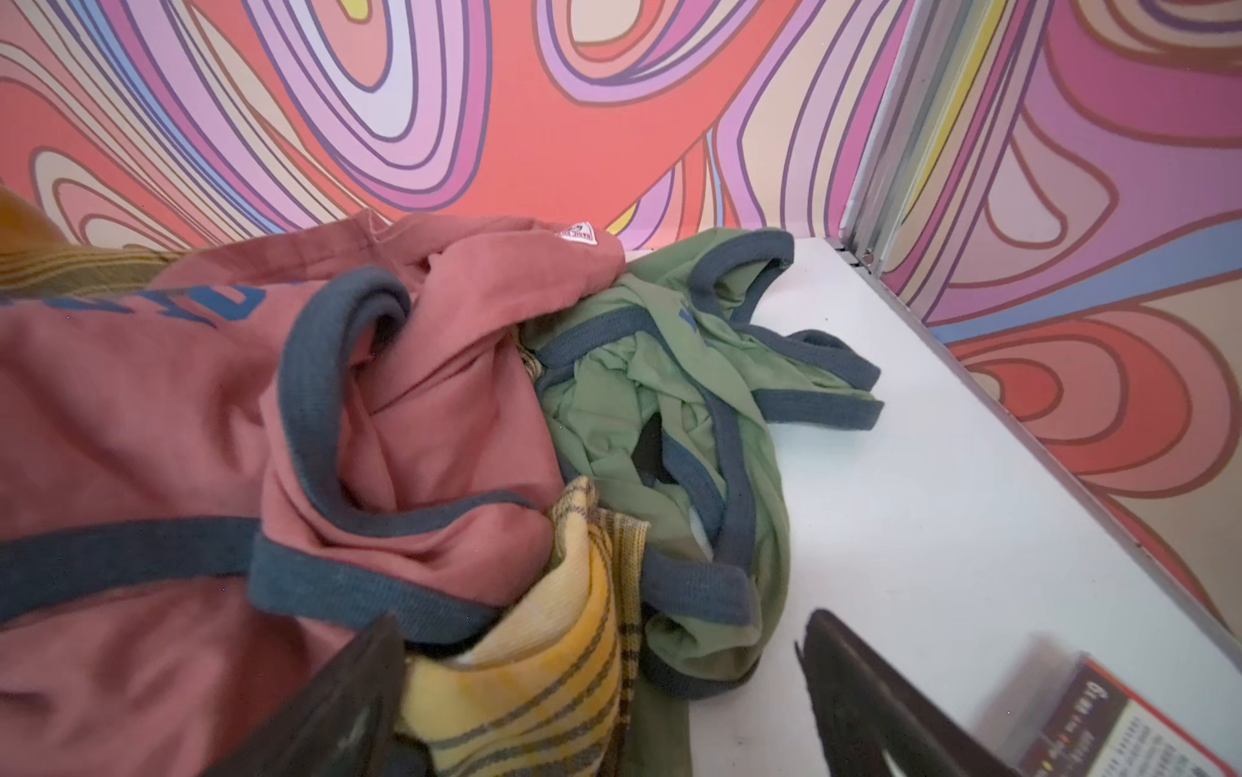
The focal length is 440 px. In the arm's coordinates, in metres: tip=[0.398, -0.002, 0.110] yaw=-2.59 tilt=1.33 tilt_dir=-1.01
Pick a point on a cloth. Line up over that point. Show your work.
Cloth: at (282, 432)
Going straight down, the gripper lands at: (597, 706)
Error right in the picture ≈ -0.088 m
Error up in the picture ≈ 0.048 m
Picture right, in the arm's axes = (cos(yaw), sin(yaw)) = (cos(-2.59), sin(-2.59)) = (-0.852, -0.524)
Picture up, in the arm's axes = (-sin(yaw), cos(yaw)) = (0.524, -0.852)
Move = error right × picture right + error up × picture up = -0.088 × (-0.852, -0.524) + 0.048 × (0.524, -0.852) = (0.100, 0.005) m
Target = tip + move = (0.398, -0.002) + (0.100, 0.005) = (0.498, 0.003) m
Length of the move = √(0.100² + 0.005²) = 0.100 m
Already lined up (within 0.02 m)? 0.100 ≥ 0.02, so no
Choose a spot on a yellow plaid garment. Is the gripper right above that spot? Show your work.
Yellow plaid garment: at (511, 708)
Going straight down, the gripper lands at: (597, 706)
Error right in the picture ≈ -0.024 m
Error up in the picture ≈ -0.002 m
Picture right, in the arm's axes = (cos(yaw), sin(yaw)) = (cos(-2.59), sin(-2.59)) = (-0.852, -0.524)
Picture up, in the arm's axes = (-sin(yaw), cos(yaw)) = (0.524, -0.852)
Move = error right × picture right + error up × picture up = -0.024 × (-0.852, -0.524) + (-0.002) × (0.524, -0.852) = (0.019, 0.014) m
Target = tip + move = (0.398, -0.002) + (0.019, 0.014) = (0.417, 0.012) m
Length of the move = √(0.019² + 0.014²) = 0.024 m
Lined up (within 0.02 m)? 0.024 ≥ 0.02, so no
